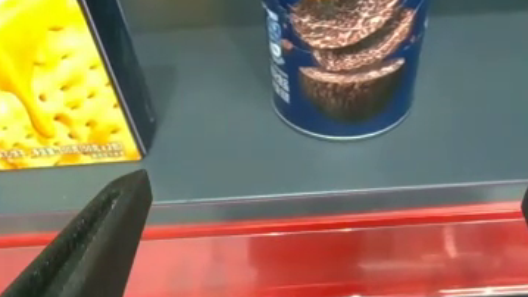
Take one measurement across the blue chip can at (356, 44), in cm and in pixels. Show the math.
Real size ≈ 6.0 cm
Edge pixels: (268, 44), (421, 44)
Size in the image = 421 - 268 = 153 px
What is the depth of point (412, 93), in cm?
21.3
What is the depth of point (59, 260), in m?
0.091
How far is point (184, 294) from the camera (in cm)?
19.7
